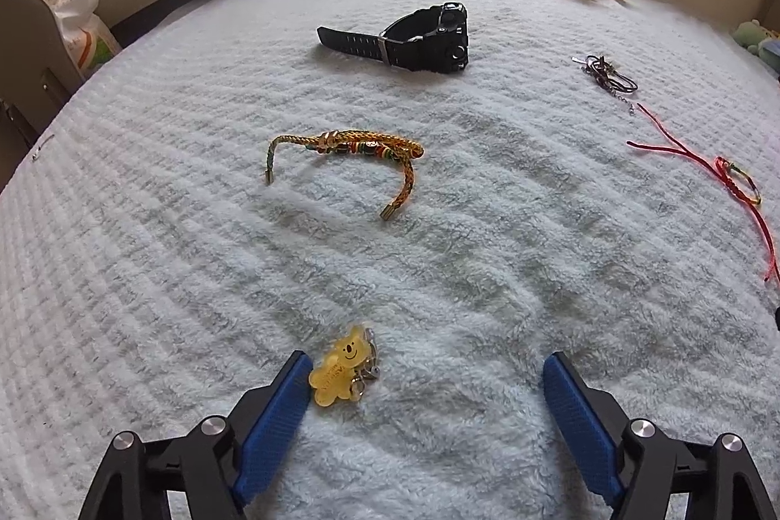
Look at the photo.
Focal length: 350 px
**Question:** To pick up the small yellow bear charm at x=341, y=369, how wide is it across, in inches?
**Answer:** Somewhere near 0.6 in.

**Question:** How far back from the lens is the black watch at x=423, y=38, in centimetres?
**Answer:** Its depth is about 19.4 cm.

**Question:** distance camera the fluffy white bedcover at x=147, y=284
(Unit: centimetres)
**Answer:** Depth: 12.1 cm.

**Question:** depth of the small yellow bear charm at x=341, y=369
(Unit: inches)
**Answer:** It's roughly 4.0 in from the lens.

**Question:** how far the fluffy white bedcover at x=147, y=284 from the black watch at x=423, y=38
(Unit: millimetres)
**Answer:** Roughly 216 mm.

